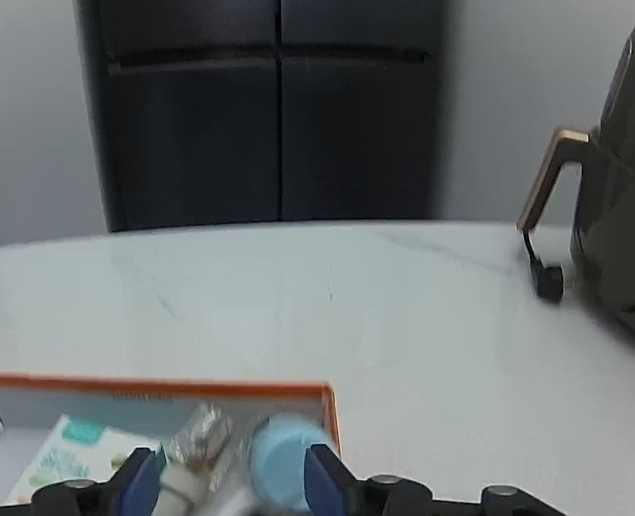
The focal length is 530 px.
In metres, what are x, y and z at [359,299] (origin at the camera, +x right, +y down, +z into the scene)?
(0.038, 0.037, 0.485)

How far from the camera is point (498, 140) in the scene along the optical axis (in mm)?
1174

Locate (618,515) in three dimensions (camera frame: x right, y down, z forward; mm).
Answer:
(211, 160, 292)

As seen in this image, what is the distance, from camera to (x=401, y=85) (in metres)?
1.315

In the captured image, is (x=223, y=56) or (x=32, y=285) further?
(x=223, y=56)

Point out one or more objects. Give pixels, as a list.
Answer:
- box (327, 418)

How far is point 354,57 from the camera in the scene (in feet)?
4.146

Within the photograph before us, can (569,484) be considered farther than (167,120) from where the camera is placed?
No

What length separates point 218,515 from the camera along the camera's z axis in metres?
0.254

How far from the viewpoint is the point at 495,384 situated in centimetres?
39.9

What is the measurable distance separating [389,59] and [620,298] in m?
0.990

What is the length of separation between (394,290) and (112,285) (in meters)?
0.266

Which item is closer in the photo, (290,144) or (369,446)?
(369,446)

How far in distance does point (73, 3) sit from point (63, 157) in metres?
0.386

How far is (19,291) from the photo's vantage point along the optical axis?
47.3 cm

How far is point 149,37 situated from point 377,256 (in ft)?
2.931

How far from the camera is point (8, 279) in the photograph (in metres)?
0.488

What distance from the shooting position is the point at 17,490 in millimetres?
244
